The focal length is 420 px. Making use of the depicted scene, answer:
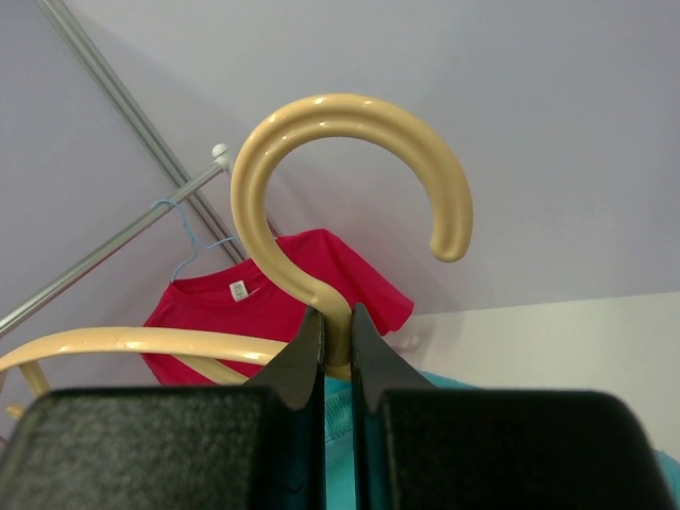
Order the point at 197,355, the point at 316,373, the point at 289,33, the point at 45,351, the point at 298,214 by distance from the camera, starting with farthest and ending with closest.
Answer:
the point at 298,214, the point at 289,33, the point at 45,351, the point at 197,355, the point at 316,373

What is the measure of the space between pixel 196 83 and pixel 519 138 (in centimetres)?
59.2

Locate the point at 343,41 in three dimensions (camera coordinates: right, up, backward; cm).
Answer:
(-0.1, 33.5, -63.5)

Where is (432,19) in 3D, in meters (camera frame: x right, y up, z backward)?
(0.123, 0.332, -0.571)

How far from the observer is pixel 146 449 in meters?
0.03

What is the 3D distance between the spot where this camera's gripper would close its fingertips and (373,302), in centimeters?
60.5

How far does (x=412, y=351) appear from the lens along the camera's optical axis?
0.88 meters

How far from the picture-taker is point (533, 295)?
80.1 cm

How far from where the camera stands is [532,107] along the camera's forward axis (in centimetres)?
59.2

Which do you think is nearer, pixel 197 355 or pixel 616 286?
pixel 197 355

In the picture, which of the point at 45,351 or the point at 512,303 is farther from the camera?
the point at 512,303

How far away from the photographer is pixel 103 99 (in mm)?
844

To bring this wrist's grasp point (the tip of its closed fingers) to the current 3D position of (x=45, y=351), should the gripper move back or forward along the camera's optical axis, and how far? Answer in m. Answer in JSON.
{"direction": "forward", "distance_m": 0.023}

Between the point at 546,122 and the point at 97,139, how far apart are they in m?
0.82

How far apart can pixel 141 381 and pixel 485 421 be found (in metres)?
0.93

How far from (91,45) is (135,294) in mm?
508

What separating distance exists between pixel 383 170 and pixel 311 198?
6.93 inches

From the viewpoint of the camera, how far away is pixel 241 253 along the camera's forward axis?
1046 mm

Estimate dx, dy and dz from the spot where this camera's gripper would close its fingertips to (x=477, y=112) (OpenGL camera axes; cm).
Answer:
(20.3, 24.2, -47.6)

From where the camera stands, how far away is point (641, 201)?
0.62 m

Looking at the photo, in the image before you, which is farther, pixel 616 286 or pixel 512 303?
pixel 512 303

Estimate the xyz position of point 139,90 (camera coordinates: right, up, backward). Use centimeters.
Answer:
(-42.4, 35.0, -85.4)

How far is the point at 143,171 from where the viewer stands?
0.90 m

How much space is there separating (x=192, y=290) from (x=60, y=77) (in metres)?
0.50

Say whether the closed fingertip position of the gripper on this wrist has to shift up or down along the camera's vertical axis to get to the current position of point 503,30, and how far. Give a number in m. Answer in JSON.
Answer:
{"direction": "up", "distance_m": 0.324}

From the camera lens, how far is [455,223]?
103 mm

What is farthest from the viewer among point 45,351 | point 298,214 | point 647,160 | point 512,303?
point 298,214
